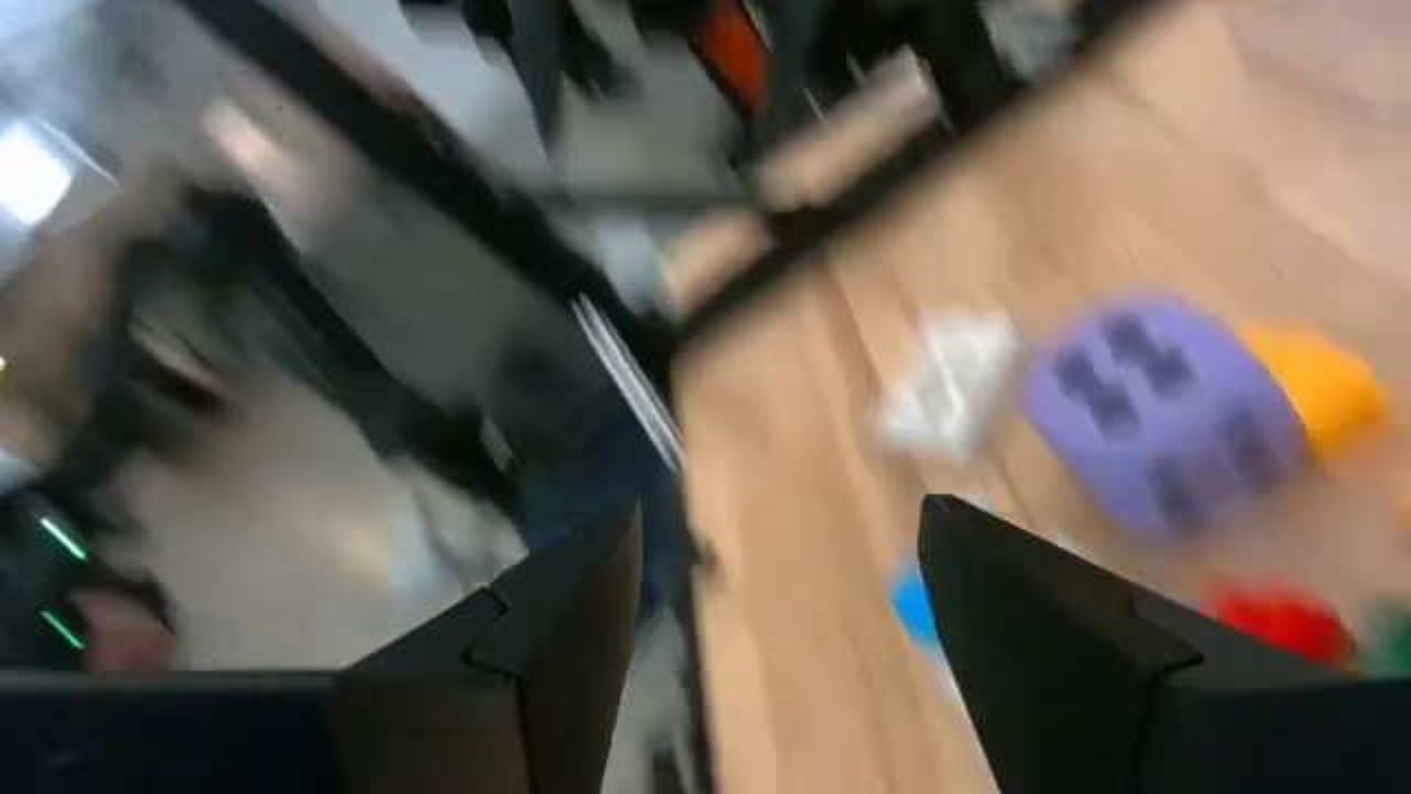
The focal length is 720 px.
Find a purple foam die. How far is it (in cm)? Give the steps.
Location: (1158, 409)
Opposite edges: (1080, 320), (1238, 498)
Span in pixels = sqrt((1238 - 1080)^2 + (498 - 320)^2) = 238 px
Physical span: about 9.9 cm
Depth = focal length * physical span / span in pixels = 720 * 9.9 / 238 = 29.9 cm
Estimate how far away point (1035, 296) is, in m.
0.45
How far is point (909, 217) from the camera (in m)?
0.58
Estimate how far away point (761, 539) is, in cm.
50.1
